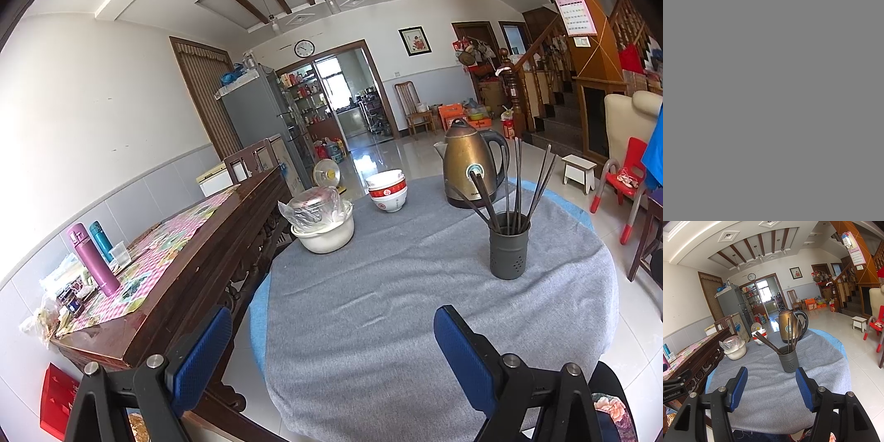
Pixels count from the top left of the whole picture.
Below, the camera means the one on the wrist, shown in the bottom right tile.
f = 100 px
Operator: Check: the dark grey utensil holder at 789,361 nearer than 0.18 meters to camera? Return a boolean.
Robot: False
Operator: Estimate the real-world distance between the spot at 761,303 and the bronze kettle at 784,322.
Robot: 4.41 meters
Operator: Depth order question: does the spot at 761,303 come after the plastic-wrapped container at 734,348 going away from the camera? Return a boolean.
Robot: True
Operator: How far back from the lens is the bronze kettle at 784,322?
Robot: 0.67 meters
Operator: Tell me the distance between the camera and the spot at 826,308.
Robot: 3.67 meters
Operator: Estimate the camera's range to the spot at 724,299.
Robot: 2.92 meters
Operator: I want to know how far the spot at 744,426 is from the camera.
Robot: 0.22 meters
